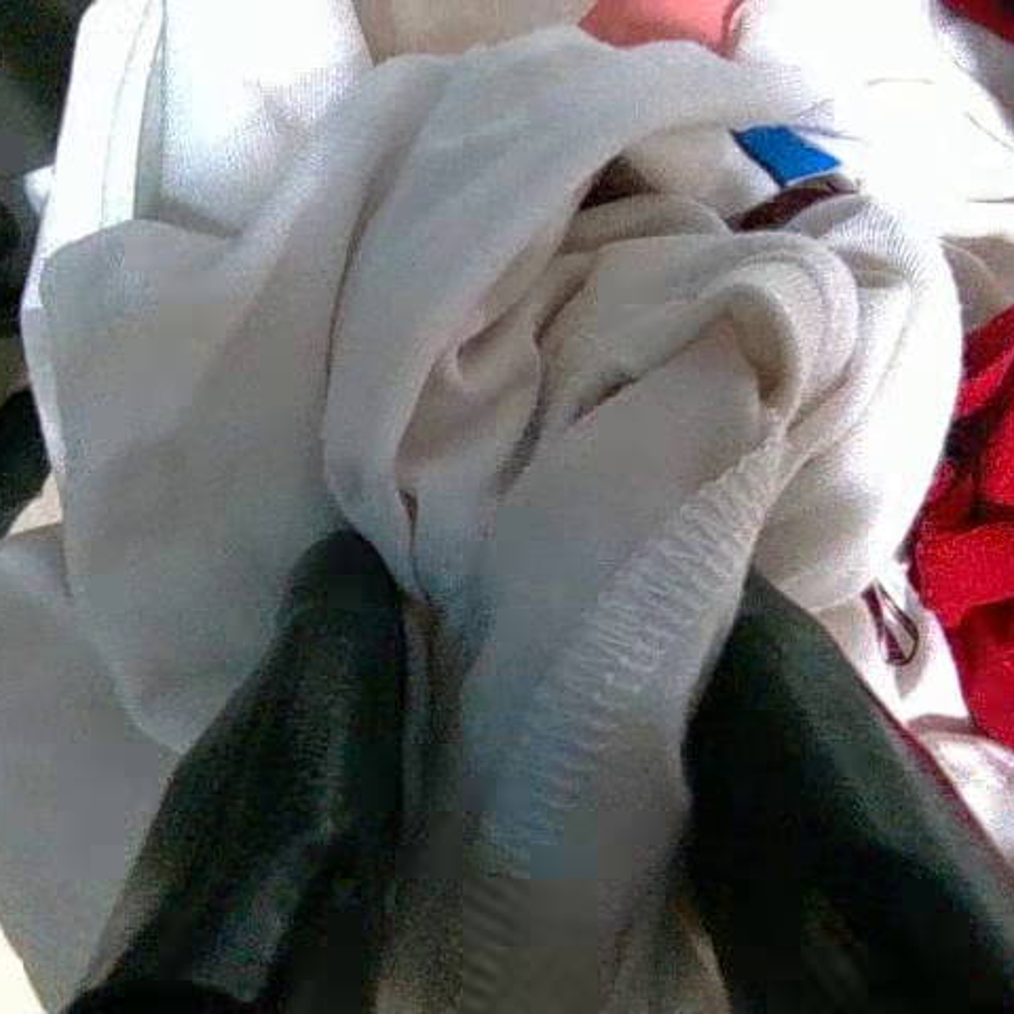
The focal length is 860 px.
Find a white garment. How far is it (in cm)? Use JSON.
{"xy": [562, 406], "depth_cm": 8.2}
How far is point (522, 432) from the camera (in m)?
0.08
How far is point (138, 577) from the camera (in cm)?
10.0
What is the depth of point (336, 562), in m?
0.09
